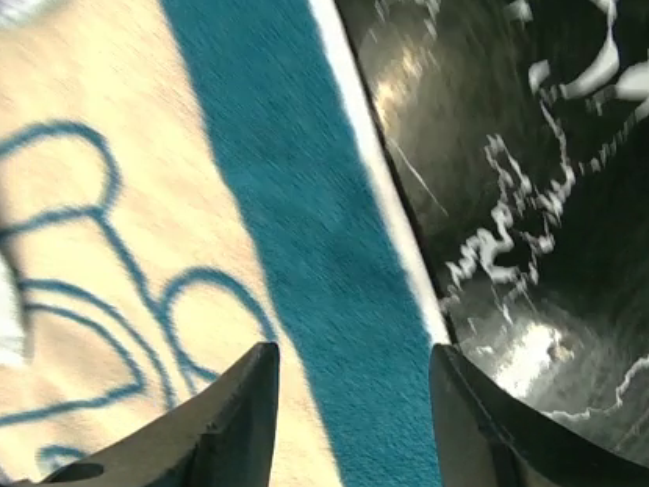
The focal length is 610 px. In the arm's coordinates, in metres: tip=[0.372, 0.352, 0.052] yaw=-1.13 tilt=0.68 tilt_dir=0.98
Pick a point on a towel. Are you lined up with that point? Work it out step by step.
Towel: pixel (160, 147)
Spot straight below the gripper: (405, 307)
Error right in the image ≈ -0.085 m
Error up in the image ≈ 0.045 m
Image right, in the arm's axes = (cos(yaw), sin(yaw)) = (cos(-1.13), sin(-1.13)) = (0.427, -0.904)
Image up, in the arm's axes = (-sin(yaw), cos(yaw)) = (0.904, 0.427)
Move = error right * image right + error up * image up = -0.085 * (0.427, -0.904) + 0.045 * (0.904, 0.427) = (0.004, 0.096) m
Goal = tip + move = (0.372, 0.352) + (0.004, 0.096) = (0.376, 0.448) m
Length of the move = sqrt(0.004^2 + 0.096^2) = 0.096 m
Lined up (within 0.02 m)? 0.096 >= 0.02, so no
